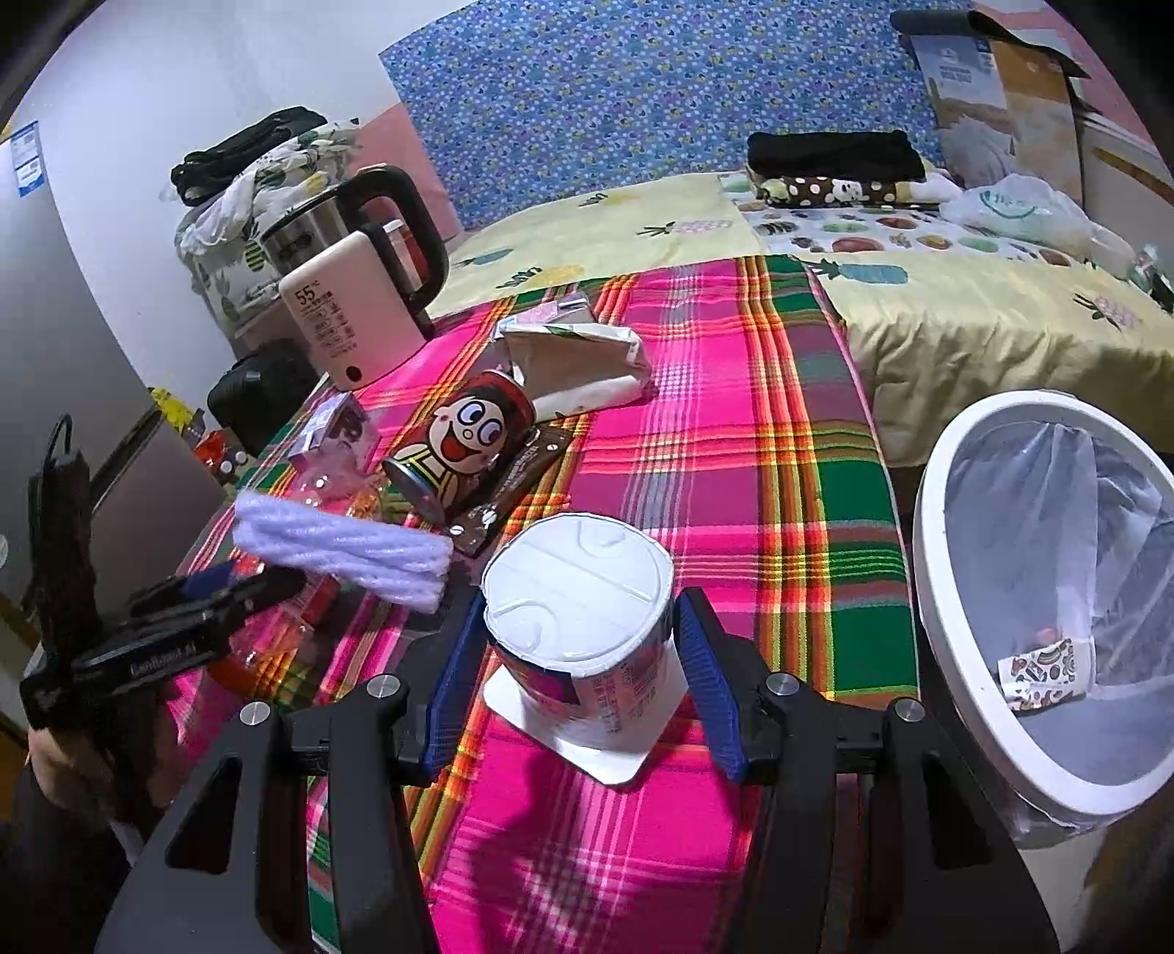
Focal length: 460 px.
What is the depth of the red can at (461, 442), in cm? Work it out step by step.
True size ≈ 4.6 cm
Opposite edges: (432, 412), (490, 472)
Size in pixels = √((490 - 432)² + (472 - 412)²) = 83 px
Depth = focal length · true size / size in pixels = 460 · 4.6 / 83 = 25.5 cm
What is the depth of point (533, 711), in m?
0.13
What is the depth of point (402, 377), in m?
0.43
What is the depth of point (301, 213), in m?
0.33
